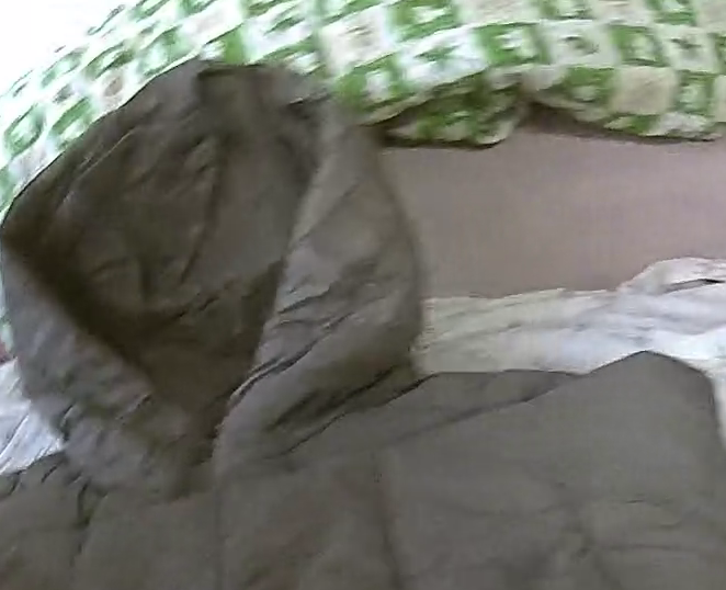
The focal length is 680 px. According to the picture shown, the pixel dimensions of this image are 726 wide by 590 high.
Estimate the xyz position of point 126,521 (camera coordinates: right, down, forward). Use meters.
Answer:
(-0.117, 0.102, 0.299)

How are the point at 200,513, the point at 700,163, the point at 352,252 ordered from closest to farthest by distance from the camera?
the point at 200,513
the point at 352,252
the point at 700,163

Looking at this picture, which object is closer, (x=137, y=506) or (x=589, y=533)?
(x=589, y=533)

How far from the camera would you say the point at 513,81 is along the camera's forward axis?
0.438 metres

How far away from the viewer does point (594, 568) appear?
0.196 m

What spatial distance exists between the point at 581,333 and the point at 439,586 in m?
0.280

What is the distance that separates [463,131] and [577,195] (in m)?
0.106

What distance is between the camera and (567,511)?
0.729ft

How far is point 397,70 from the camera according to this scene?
0.438 metres

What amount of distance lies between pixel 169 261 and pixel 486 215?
24.4 centimetres

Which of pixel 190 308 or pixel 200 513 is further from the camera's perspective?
pixel 190 308

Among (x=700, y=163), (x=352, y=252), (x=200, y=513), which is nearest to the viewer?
(x=200, y=513)

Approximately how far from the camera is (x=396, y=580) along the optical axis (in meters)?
0.223

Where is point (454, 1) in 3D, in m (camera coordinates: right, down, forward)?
(0.056, -0.211, 0.441)

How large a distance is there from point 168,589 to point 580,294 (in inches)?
15.51

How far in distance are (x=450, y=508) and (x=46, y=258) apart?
0.340 metres

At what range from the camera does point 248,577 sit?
24.4cm

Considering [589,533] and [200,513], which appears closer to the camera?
[589,533]

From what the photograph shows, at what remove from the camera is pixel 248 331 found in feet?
1.512

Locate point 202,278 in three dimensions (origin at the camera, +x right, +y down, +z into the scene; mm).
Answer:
(-108, -15, 452)

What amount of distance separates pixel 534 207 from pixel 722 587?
0.387 m

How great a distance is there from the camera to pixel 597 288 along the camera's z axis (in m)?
0.537

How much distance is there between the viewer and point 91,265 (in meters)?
0.446
